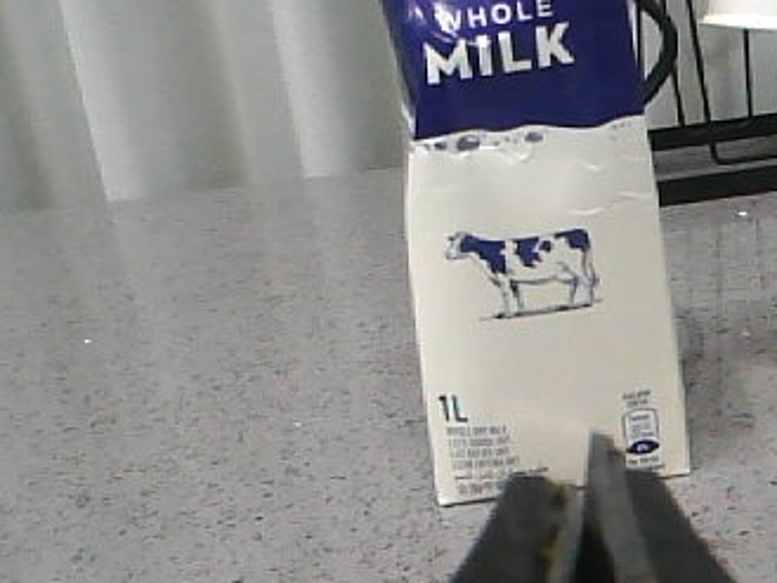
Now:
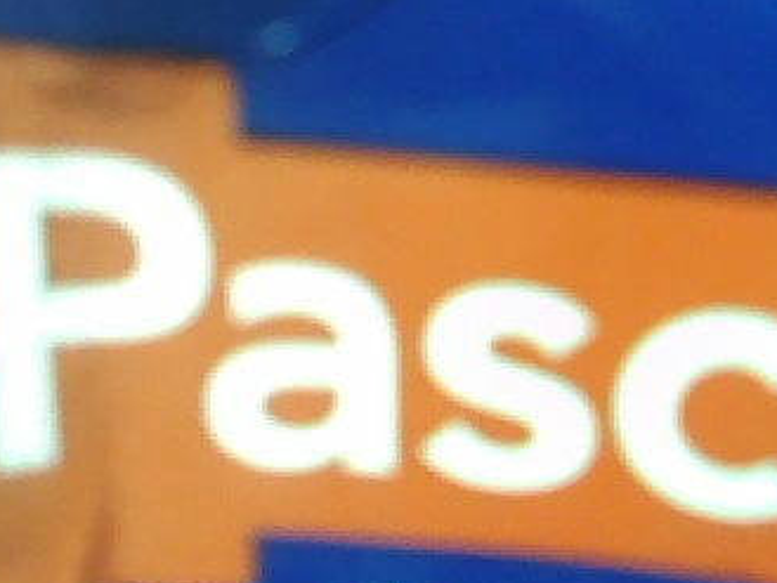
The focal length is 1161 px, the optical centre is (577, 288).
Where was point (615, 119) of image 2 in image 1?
out of view
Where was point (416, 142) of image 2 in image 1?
out of view
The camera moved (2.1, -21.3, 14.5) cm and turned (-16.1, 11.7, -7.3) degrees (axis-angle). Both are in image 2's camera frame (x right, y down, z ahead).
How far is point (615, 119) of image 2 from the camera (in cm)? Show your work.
Match in image 1: out of view, so can't triangulate
Depth ≈ 7.0 cm
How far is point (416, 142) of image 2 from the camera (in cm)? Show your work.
Match in image 1: out of view, so can't triangulate
Depth ≈ 7.2 cm
